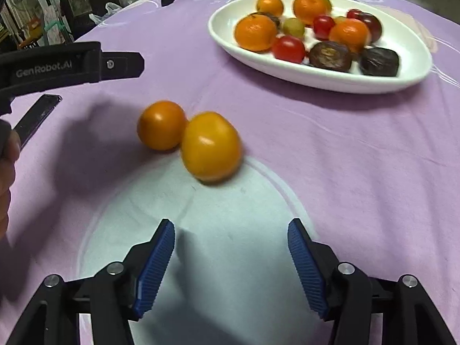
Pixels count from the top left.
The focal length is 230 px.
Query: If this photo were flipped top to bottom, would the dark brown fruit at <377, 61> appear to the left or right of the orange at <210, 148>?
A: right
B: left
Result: A
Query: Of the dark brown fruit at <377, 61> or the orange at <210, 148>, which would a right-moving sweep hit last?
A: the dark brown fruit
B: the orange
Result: A
